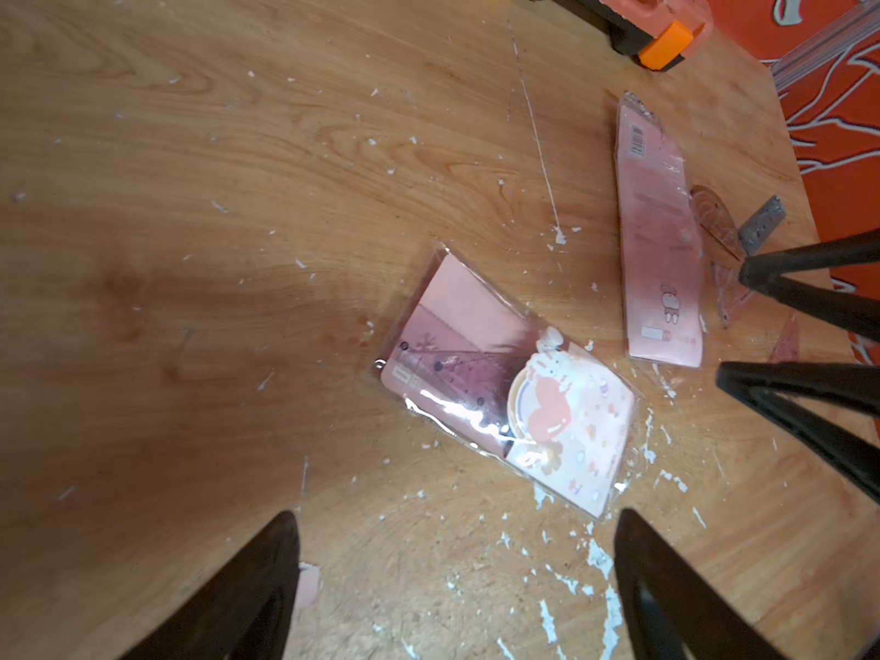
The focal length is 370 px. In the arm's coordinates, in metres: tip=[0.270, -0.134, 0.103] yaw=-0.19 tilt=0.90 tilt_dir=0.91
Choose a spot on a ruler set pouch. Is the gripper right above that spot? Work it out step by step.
Ruler set pouch: at (483, 369)
Going straight down, the gripper lands at: (358, 492)
Gap right in the image ≈ 0.066 m
Gap up in the image ≈ 0.058 m
Image right, in the arm's axes = (cos(yaw), sin(yaw)) = (cos(-0.19), sin(-0.19)) = (0.982, -0.189)
Image up, in the arm's axes = (-sin(yaw), cos(yaw)) = (0.189, 0.982)
Move = gap right × image right + gap up × image up = 0.066 × (0.982, -0.189) + 0.058 × (0.189, 0.982) = (0.076, 0.044) m
New position = tip + move = (0.270, -0.134) + (0.076, 0.044) = (0.346, -0.090) m
Length of the move = √(0.076² + 0.044²) = 0.088 m
Lined up (within 0.02 m)? 0.088 ≥ 0.02, so no
